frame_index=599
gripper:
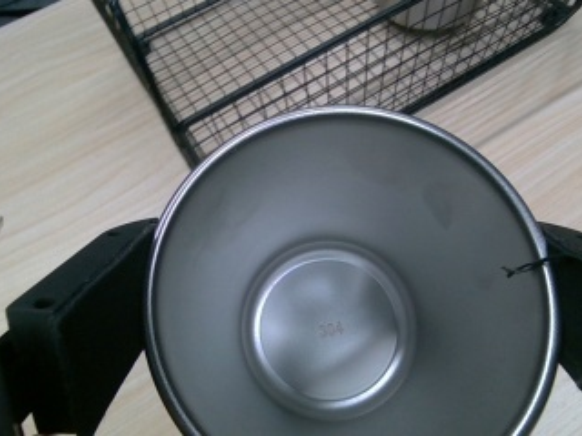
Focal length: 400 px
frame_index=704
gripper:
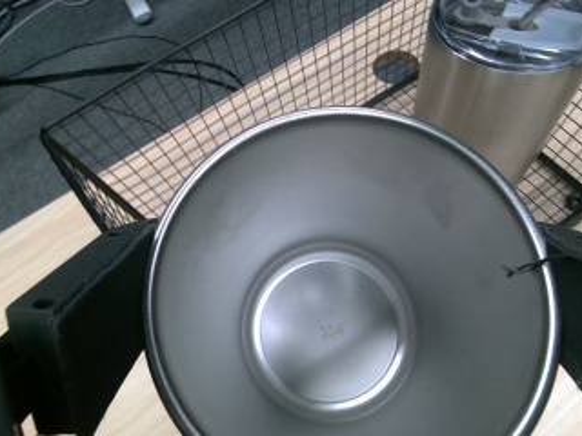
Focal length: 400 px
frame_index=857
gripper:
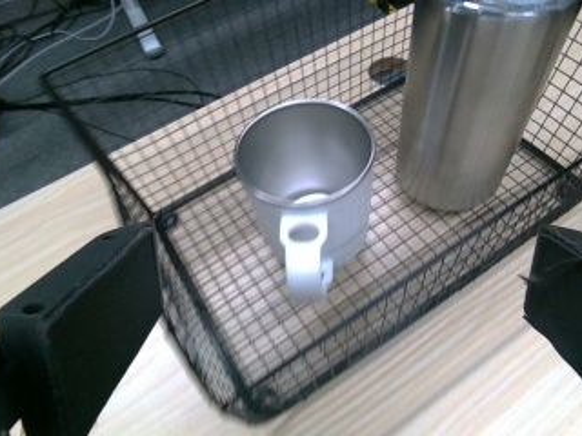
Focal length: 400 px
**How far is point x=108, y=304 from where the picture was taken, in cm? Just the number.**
7.3

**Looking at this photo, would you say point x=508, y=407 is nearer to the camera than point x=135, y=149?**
Yes

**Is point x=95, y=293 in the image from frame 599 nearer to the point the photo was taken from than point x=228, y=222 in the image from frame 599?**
Yes

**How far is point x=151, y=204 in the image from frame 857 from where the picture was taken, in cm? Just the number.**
37.5

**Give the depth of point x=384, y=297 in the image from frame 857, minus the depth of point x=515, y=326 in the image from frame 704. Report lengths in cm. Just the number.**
11.0

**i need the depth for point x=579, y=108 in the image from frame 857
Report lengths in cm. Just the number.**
37.0

